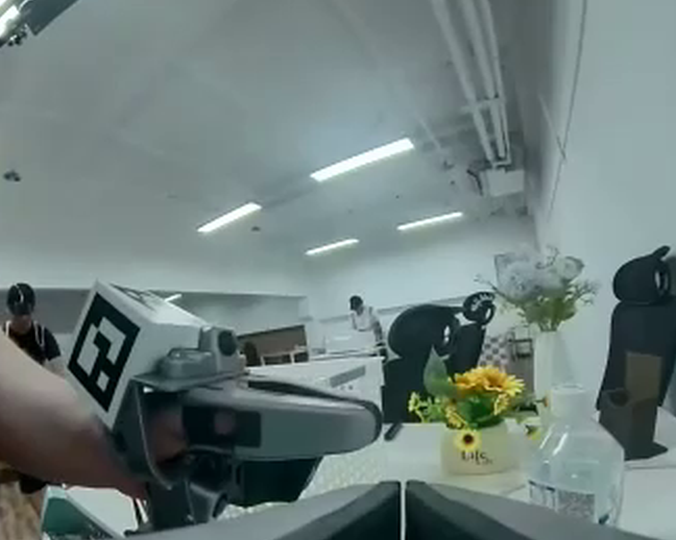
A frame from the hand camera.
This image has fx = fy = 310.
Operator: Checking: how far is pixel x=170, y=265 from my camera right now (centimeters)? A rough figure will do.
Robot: 514 cm
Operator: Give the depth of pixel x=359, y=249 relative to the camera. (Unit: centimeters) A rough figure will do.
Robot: 656 cm
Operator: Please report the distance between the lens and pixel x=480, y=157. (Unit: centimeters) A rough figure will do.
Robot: 425 cm
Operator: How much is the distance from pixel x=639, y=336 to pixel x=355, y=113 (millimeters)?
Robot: 3903 mm
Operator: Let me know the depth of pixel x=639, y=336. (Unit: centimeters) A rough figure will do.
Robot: 71 cm
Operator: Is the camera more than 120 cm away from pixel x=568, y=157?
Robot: yes
